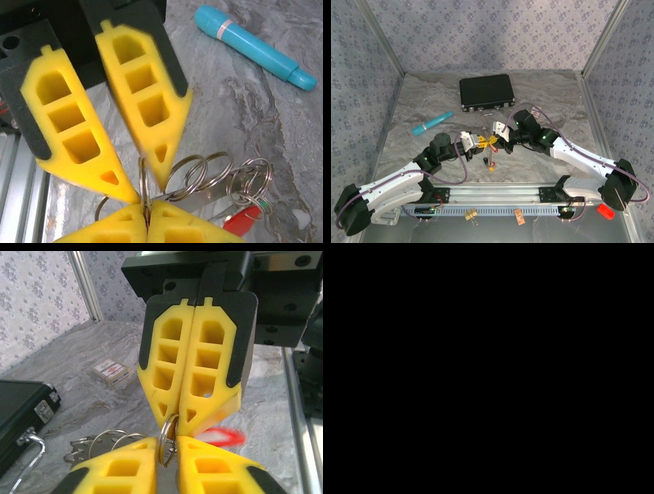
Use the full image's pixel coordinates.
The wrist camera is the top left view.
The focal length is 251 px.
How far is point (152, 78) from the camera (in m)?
0.10
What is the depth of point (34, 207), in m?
0.30
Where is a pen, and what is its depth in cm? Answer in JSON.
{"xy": [252, 47], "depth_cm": 40.7}
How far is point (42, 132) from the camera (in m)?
0.09
